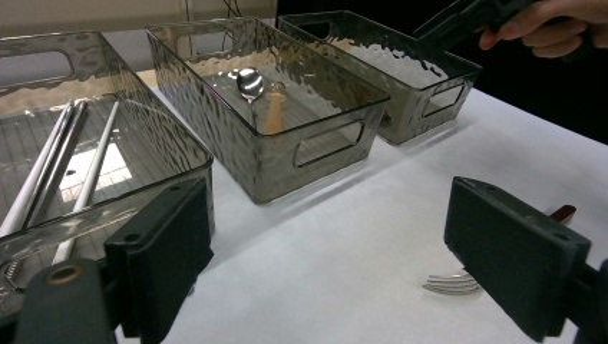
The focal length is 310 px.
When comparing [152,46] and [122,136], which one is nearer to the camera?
[122,136]

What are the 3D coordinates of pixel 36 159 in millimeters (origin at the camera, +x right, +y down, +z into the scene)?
(-245, -12, 283)

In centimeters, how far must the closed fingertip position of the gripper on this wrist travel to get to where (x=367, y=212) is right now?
18.5

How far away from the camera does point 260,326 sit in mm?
201

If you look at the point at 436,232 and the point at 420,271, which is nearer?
the point at 420,271

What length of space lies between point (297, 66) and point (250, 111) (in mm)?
86

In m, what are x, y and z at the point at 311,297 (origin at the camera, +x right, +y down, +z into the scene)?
(0.006, 0.089, 0.221)

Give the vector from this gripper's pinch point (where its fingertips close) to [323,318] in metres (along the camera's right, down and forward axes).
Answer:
(0.004, 0.092, 0.096)

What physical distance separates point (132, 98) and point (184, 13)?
770 mm

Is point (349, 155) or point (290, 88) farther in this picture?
point (290, 88)

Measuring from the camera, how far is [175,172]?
0.929 ft

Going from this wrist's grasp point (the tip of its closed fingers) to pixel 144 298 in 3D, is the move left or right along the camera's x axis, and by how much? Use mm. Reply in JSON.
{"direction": "left", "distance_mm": 43}

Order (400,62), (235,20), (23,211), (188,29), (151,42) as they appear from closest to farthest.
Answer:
(23,211) → (151,42) → (188,29) → (235,20) → (400,62)

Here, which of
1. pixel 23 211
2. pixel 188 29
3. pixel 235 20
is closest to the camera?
pixel 23 211

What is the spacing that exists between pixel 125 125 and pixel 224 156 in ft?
0.422

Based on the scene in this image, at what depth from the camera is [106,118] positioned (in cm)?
34.3

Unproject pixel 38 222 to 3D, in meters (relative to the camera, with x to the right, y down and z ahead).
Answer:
(-0.201, 0.038, 0.233)

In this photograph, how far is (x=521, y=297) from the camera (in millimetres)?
72

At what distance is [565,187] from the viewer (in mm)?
364

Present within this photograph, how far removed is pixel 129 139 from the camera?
1.050 feet

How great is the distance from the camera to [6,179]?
0.261 meters

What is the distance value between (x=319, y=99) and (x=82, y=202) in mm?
271

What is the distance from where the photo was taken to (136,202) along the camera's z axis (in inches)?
6.96

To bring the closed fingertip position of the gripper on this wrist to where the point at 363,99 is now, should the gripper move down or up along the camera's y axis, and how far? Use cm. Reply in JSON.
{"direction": "up", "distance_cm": 8.5}

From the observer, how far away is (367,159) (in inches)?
13.83

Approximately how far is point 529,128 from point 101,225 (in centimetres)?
54.9

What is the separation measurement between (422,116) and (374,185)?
0.118 metres
